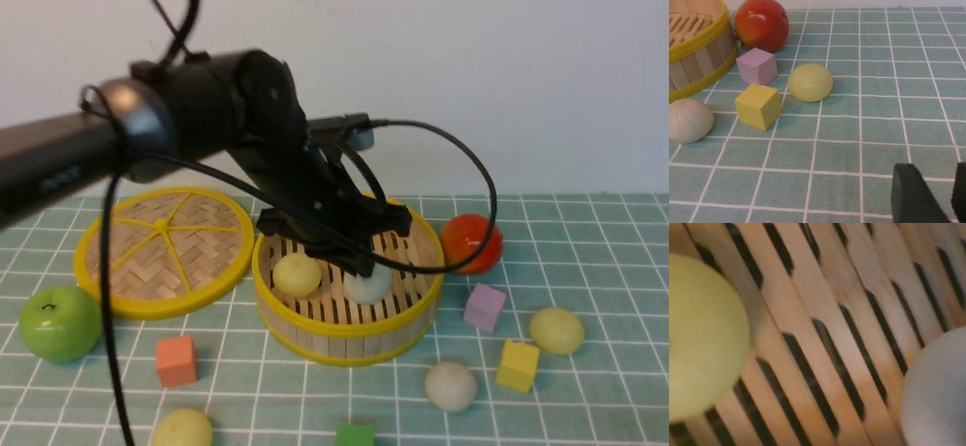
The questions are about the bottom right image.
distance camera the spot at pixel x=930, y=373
0.120 m or so.

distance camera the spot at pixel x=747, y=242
0.189 m or so.

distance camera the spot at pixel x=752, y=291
0.190 m or so.

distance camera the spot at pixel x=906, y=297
0.212 m or so.

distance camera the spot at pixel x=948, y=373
0.115 m or so.

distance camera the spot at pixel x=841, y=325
0.203 m or so.

